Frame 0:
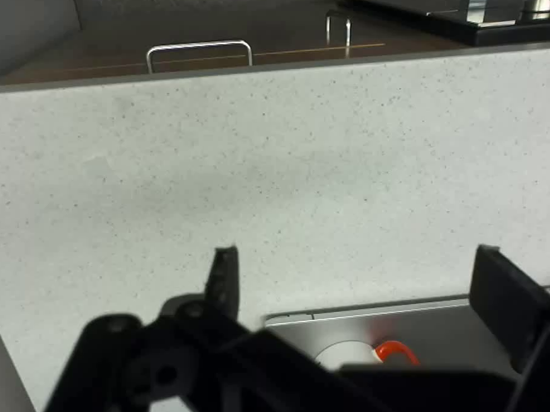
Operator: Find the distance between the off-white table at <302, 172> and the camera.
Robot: 40.2 cm
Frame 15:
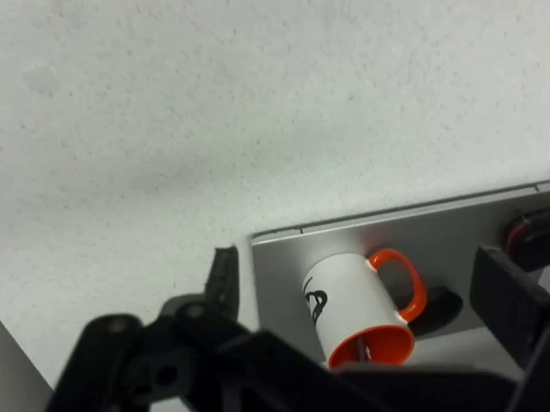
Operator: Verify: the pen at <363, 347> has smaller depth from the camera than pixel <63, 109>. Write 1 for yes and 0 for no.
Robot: 0
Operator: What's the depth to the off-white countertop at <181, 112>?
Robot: 35.9 cm
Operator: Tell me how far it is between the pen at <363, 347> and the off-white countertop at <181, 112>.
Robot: 28.2 cm
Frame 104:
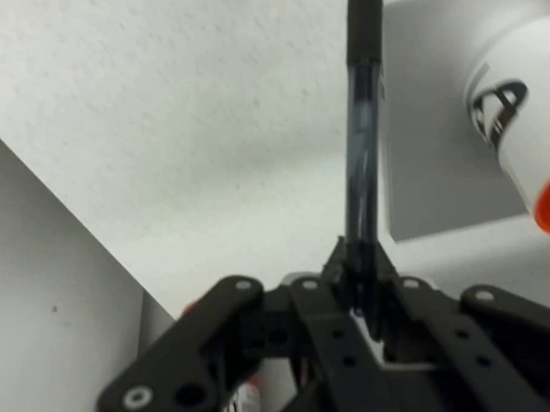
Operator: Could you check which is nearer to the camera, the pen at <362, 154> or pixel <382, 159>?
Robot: the pen at <362, 154>
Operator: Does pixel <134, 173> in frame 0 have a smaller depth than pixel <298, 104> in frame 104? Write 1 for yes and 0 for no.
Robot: 0
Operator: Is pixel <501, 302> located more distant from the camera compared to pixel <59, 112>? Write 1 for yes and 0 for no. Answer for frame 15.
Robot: 0
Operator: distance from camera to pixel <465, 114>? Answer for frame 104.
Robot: 31.2 cm
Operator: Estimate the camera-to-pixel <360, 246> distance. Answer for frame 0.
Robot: 45.2 cm
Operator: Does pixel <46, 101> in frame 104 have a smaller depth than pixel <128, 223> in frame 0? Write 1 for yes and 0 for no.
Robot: 1
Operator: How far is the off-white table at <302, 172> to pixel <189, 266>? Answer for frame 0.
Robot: 14.6 cm
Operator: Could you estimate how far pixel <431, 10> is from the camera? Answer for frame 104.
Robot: 25.6 cm
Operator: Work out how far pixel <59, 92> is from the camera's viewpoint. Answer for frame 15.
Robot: 33.0 cm
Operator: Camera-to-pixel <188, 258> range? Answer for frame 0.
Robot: 43.1 cm
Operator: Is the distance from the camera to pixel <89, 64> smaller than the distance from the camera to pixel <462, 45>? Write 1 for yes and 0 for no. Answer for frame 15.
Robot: 1
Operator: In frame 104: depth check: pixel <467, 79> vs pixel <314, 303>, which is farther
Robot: pixel <467, 79>
